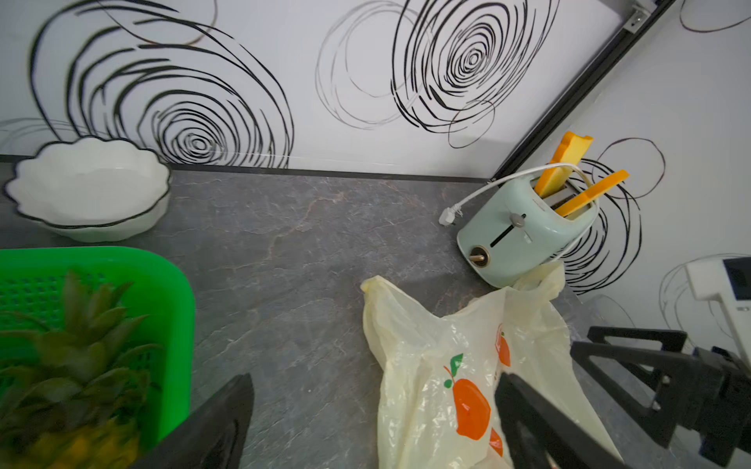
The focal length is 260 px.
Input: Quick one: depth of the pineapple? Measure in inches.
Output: 6.9 inches.
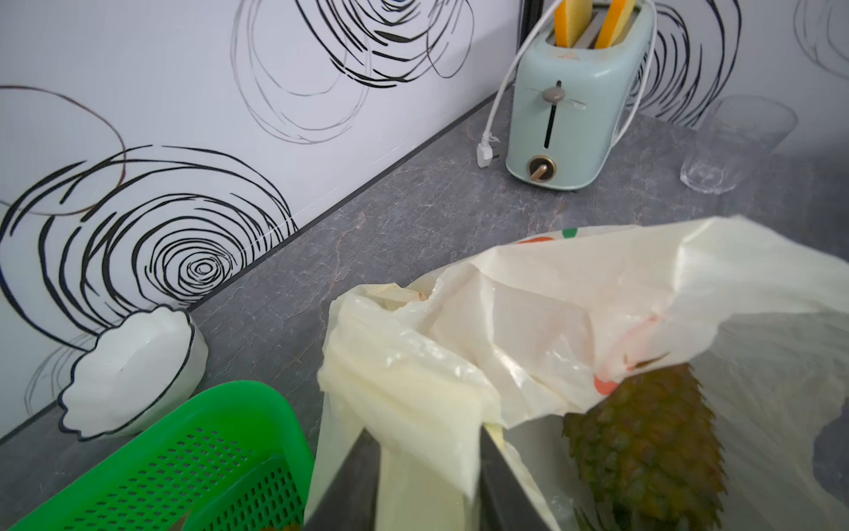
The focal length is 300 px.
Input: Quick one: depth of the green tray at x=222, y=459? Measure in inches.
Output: 10.6 inches.
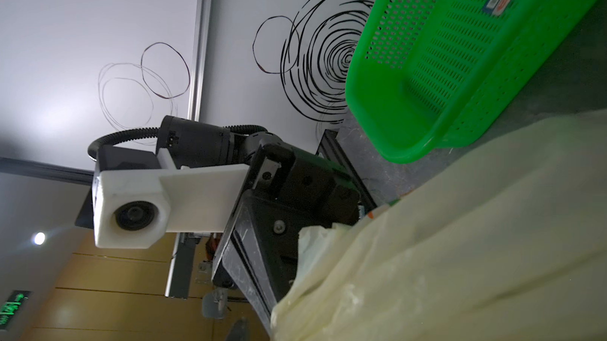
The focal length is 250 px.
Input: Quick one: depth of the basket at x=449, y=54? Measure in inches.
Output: 14.3 inches.
